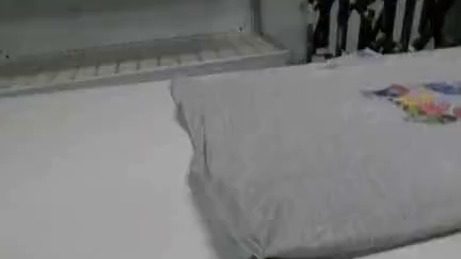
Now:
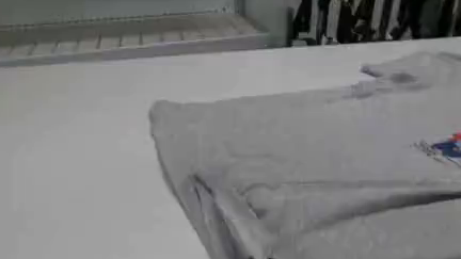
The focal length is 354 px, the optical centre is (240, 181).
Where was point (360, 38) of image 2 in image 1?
[381, 51]
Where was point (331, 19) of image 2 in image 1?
[350, 34]
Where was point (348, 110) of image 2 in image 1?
[380, 127]
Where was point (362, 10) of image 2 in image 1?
[382, 22]
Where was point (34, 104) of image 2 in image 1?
[49, 132]
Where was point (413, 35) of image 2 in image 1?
[436, 45]
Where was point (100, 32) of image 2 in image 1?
[118, 58]
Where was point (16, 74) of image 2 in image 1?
[34, 101]
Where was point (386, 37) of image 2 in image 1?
[409, 49]
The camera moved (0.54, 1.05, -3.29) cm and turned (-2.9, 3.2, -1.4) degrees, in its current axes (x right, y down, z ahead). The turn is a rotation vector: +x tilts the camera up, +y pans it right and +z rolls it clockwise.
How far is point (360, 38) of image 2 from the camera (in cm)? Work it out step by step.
Same point in image 1: (381, 51)
Lens distortion: small
Without the rotation = (381, 51) rotated by (2.9, -3.2, 1.4) degrees = (364, 36)
Parallax in x = 364 − 360 = 4 px, too small to triangulate
Estimated depth ≈ 121.8 cm
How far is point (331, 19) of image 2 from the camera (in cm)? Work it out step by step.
Same point in image 1: (350, 34)
Lens distortion: small
Without the rotation = (350, 34) rotated by (2.9, -3.2, 1.4) degrees = (335, 18)
Parallax in x = 335 − 331 = 4 px, too small to triangulate
Estimated depth ≈ 111.5 cm
